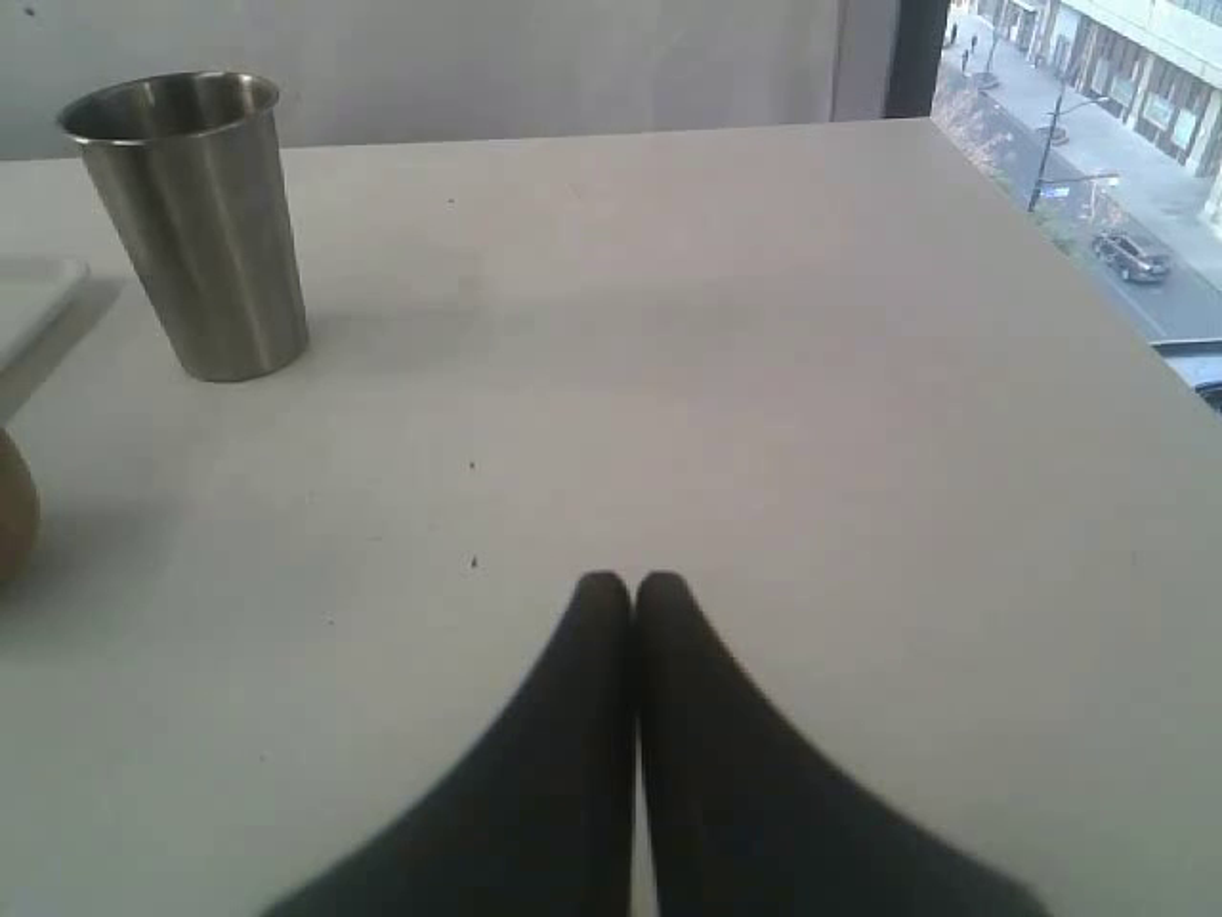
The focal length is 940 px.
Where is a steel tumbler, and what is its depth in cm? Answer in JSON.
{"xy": [180, 151], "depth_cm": 35.9}
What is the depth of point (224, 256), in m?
0.396
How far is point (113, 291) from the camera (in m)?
0.516
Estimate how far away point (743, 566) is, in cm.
33.4
